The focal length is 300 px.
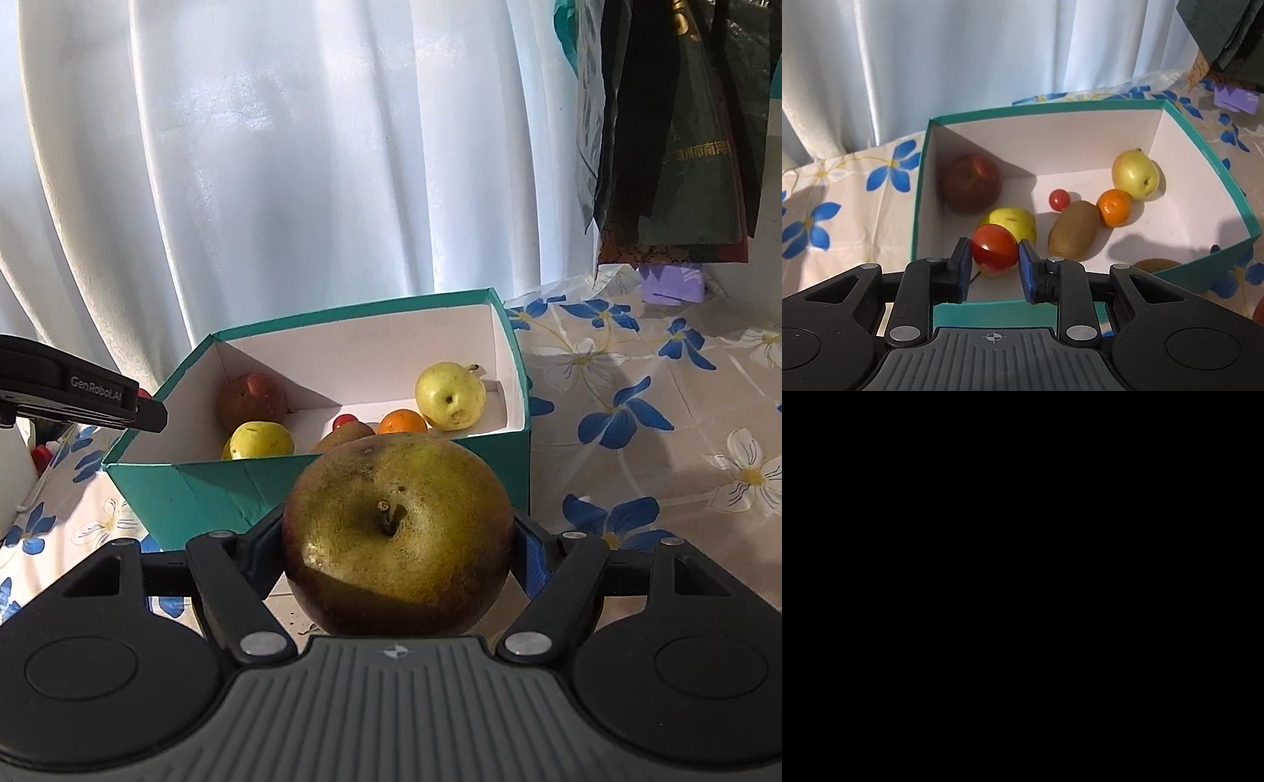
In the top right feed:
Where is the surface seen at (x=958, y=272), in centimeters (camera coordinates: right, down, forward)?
(-2.2, 2.7, 10.1)

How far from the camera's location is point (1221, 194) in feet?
0.838

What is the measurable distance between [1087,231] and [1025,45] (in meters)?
0.316

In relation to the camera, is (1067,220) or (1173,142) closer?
(1067,220)

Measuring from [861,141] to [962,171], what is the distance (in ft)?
0.789

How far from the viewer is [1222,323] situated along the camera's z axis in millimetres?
61

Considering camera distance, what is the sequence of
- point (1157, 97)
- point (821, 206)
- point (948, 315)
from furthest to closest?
point (1157, 97) → point (821, 206) → point (948, 315)

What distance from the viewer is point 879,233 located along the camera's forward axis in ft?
1.077

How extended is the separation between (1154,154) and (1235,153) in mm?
189

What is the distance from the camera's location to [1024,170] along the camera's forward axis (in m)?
0.379

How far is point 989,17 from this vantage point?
378 millimetres

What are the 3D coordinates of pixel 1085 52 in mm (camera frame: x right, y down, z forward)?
(117, -250, 481)

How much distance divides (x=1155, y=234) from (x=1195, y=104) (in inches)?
14.22

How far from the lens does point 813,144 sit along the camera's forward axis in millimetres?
386

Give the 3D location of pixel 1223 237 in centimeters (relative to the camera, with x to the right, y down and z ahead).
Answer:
(20.4, 4.6, 25.3)

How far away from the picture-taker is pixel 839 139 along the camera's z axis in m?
0.405

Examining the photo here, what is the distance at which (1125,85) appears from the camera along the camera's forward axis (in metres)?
0.541

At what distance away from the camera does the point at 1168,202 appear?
0.360 meters

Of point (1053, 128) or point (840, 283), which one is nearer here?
point (840, 283)

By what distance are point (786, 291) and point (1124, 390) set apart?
38.1cm

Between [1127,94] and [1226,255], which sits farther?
[1127,94]

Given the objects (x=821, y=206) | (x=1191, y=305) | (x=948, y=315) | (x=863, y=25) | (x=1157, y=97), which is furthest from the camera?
(x=1157, y=97)

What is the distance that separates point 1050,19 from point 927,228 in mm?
373
